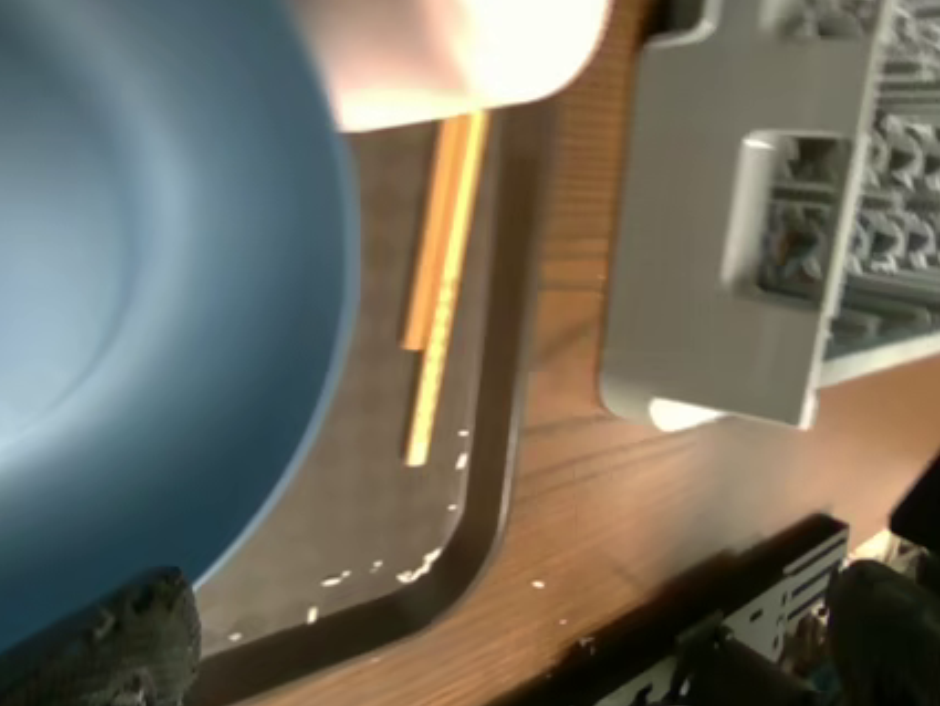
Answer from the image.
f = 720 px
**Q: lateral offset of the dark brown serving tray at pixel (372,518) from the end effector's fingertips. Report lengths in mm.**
left by 51 millimeters

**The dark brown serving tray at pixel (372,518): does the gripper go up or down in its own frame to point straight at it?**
down

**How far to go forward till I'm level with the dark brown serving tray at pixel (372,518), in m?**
0.146 meters

